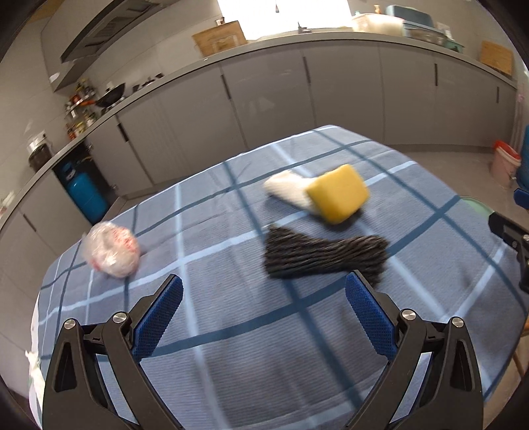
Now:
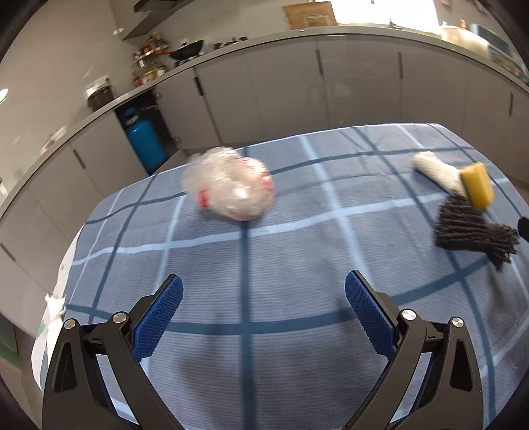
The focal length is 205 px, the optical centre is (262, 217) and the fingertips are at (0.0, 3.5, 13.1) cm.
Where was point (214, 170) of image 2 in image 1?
[95, 243]
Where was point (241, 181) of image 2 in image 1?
[111, 249]
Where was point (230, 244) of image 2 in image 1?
[119, 296]
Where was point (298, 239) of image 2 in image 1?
[153, 288]
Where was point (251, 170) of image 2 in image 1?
[117, 239]
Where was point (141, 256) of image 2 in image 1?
[75, 311]
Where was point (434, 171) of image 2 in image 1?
[286, 192]
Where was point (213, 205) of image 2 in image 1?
[102, 270]
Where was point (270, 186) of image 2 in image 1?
[133, 248]
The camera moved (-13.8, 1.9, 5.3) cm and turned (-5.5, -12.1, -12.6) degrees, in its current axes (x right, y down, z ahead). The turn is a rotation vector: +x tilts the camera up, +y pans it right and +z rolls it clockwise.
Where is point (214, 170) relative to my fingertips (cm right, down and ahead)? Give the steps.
Same point in image 1: (95, 243)
Lens distortion: too large to triangulate
Estimated depth ≈ 21.6 cm
Right of the camera ≈ -5.2 cm
Down from the camera ≈ -5.1 cm
Offset = (right, down, depth) - fingertips = (-5.2, -5.1, 21.6) - (0.0, 3.5, 13.1) = (-5.2, -8.6, 8.5) cm
Would the fingertips close on that exact spot? no
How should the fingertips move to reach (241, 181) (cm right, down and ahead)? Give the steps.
Same point in image 1: (111, 249)
Lens distortion: too large to triangulate
Estimated depth ≈ 21.5 cm
Right of the camera = (x - centre x) × depth / focal length = (241 - 262) × 21.5 / 205 = -2.2 cm
Down from the camera = (y - centre y) × depth / focal length = (181 - 217) × 21.5 / 205 = -3.8 cm
Offset = (right, down, depth) - fingertips = (-2.2, -3.8, 21.5) - (0.0, 3.5, 13.1) = (-2.2, -7.3, 8.4) cm
Would the fingertips close on that exact spot? no
